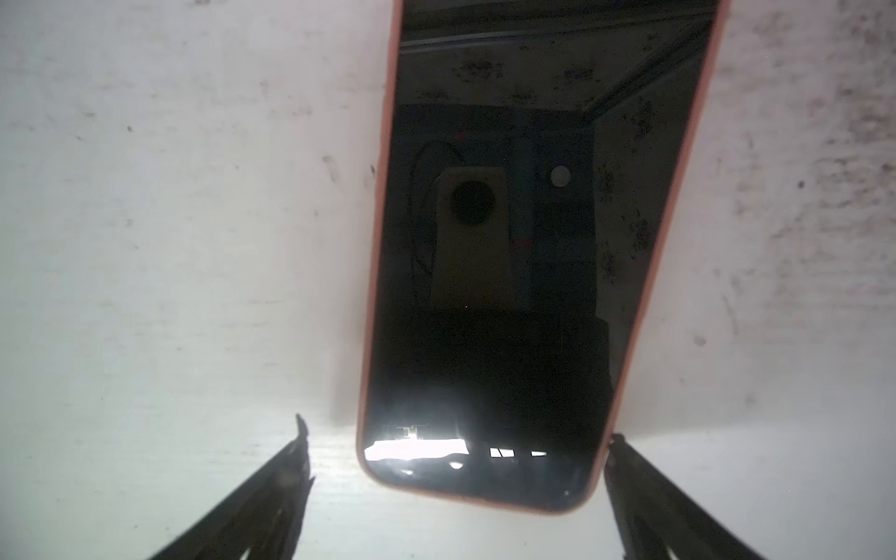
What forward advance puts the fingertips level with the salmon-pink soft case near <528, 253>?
Approx. 1.7 cm.
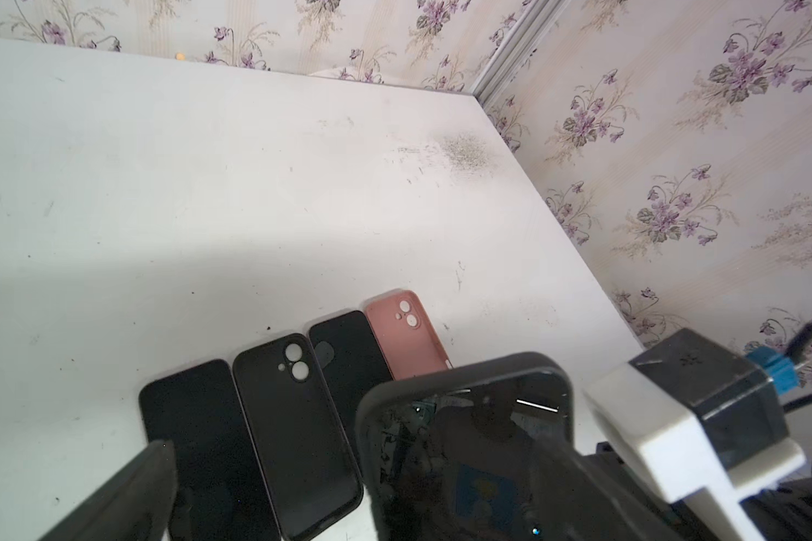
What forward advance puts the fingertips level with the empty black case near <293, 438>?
Approx. 15.6 cm.
